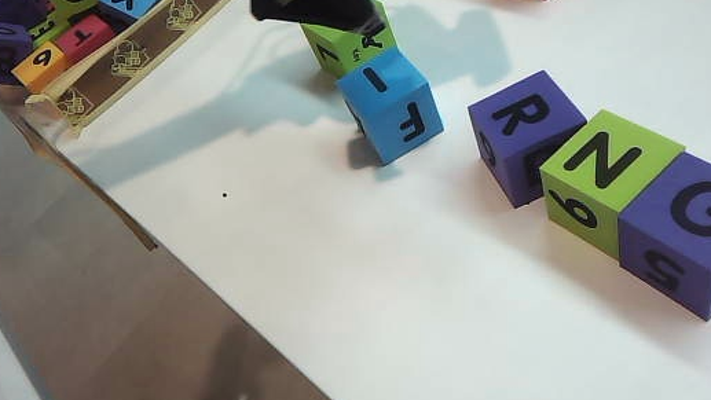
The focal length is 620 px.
> The blue block at column 387, row 94 width, in centimetres? Tell me briefly.
About 5.2 cm.
> Compute the norm of the vector from the blue block at column 387, row 94 to the end green block at column 601, row 169. In centimetres, please. Tell me briefly.
My estimate is 14.8 cm.
> What's the distance to the end green block at column 601, row 169 from the camera position, in centimetres? Tell me briefly.
Estimated at 32.5 cm.
